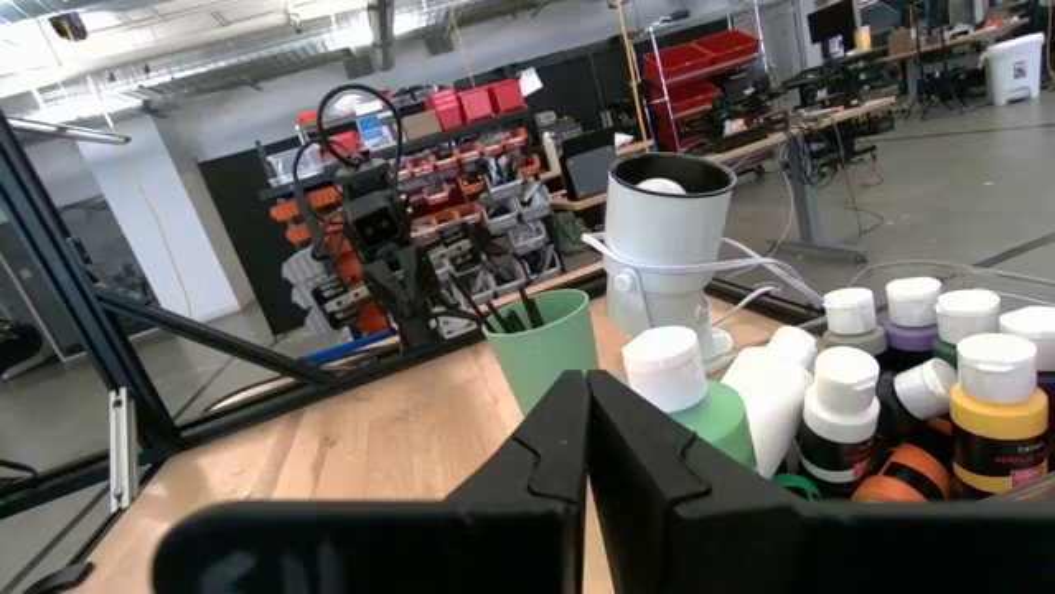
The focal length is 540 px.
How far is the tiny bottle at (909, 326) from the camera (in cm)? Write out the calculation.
Actual size ≈ 5.3 cm
Opposite edges: (906, 369), (913, 277)
Size in the image = √((913 - 906)² + (369 - 277)²) = 92 px
Distance from the camera = focal length × actual size / size in the image = 540 × 5.3 / 92 = 31.1 cm
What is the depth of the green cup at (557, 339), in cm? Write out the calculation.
Actual size ≈ 7.4 cm
Opposite edges: (502, 366), (591, 324)
Size in the image = √((591 - 502)² + (366 - 324)²) = 98 px
Distance from the camera = focal length × actual size / size in the image = 540 × 7.4 / 98 = 40.8 cm
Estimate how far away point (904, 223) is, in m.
3.028
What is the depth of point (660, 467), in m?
0.066
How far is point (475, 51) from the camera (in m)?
4.804
